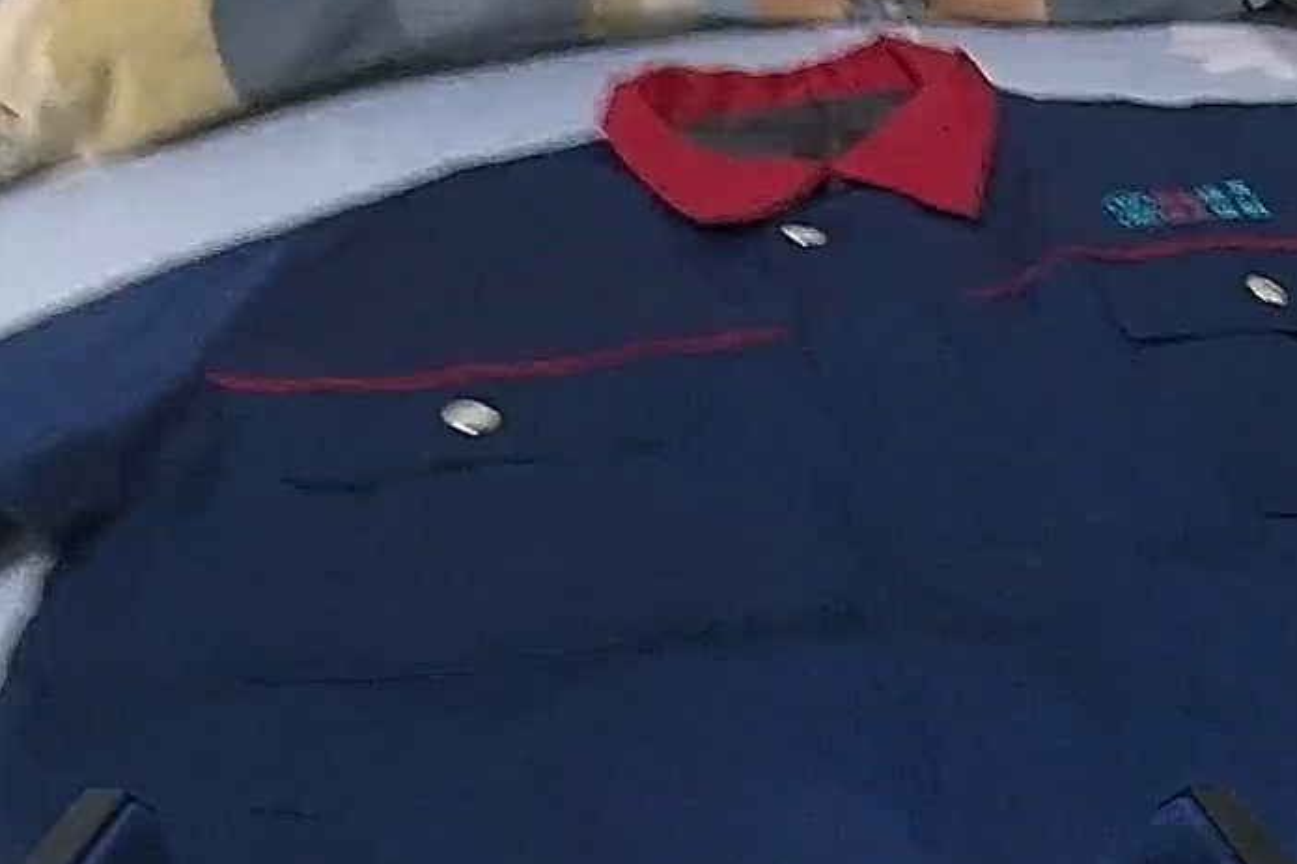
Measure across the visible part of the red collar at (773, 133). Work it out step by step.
Physical size ≈ 17.1 cm
Edges: (605, 139), (997, 127)
Size in pixels = √((997 - 605)² + (139 - 127)²) = 392 px
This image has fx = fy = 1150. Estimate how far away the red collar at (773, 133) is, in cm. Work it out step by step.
Distance from the camera = focal length · physical size / size in pixels = 1150 · 17.1 / 392 = 50.2 cm
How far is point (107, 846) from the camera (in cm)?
9.1
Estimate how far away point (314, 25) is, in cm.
59.2
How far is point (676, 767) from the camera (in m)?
0.239
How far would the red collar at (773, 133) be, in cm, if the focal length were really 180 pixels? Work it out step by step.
Distance from the camera = focal length · physical size / size in pixels = 180 · 17.1 / 392 = 7.9 cm
